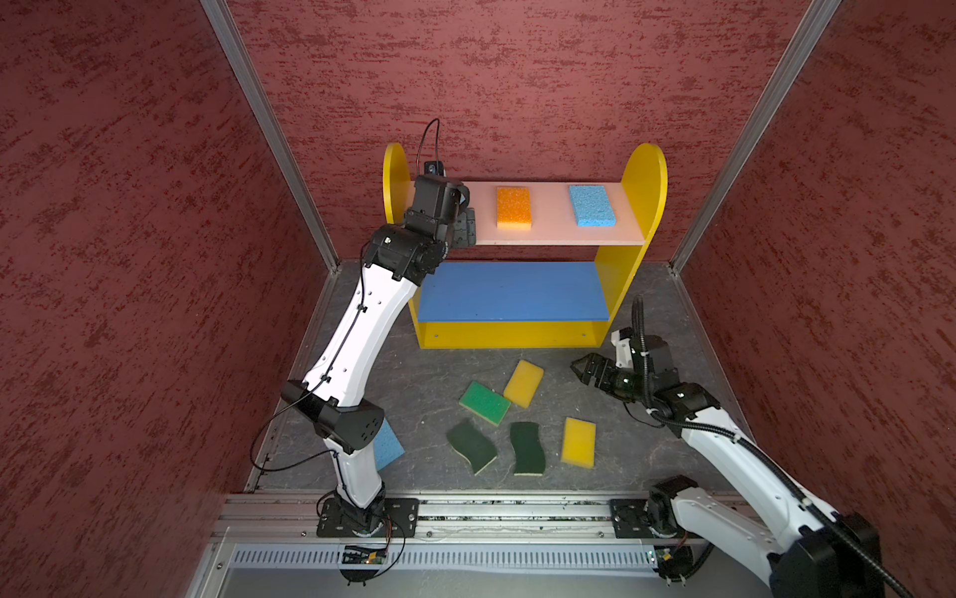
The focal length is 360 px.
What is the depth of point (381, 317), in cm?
46.5
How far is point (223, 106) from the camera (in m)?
0.766
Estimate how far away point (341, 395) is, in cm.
44.3
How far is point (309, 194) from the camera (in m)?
1.070
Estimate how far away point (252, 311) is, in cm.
86.0
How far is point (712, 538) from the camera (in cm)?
57.5
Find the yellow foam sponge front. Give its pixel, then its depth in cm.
(578, 448), 83.9 cm
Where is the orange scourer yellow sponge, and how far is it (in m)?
(513, 204), 0.749 m
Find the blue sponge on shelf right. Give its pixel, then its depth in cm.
(592, 208), 75.2 cm
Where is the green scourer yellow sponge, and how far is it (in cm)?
(488, 404), 90.3 cm
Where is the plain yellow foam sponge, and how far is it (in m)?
(522, 387), 0.942 m
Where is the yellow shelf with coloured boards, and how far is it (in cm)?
(553, 261), 125.2 cm
